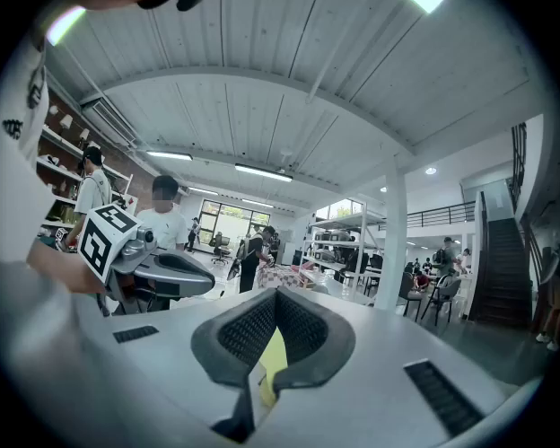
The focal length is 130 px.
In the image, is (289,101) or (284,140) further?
(284,140)

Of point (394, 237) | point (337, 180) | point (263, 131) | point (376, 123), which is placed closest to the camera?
point (376, 123)

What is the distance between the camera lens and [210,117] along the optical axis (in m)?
1.683

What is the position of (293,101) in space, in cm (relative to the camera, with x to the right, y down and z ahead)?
(16.3, -151.6, 131.8)

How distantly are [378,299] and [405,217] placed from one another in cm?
126.7

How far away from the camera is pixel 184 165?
11.404ft

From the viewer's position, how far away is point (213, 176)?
13.338 feet

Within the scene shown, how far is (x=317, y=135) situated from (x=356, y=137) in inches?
23.67

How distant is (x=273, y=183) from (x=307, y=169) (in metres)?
1.364

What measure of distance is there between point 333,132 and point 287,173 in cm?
149.3

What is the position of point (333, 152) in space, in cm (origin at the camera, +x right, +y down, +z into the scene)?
(93.6, -125.1, 211.2)

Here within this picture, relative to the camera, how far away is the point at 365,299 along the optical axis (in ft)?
5.859

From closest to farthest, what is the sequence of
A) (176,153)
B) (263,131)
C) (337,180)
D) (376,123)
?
1. (376,123)
2. (263,131)
3. (176,153)
4. (337,180)

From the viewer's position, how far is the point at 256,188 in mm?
4522

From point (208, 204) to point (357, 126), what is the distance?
5031 mm

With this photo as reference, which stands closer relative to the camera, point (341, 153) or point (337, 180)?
point (341, 153)

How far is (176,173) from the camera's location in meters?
4.068

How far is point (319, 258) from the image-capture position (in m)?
2.844

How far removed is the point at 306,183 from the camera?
10.196 feet

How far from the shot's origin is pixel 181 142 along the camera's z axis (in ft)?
7.691

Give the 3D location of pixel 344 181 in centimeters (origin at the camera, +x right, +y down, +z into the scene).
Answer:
(155.4, -101.4, 302.2)

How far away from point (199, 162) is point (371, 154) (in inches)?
157.45
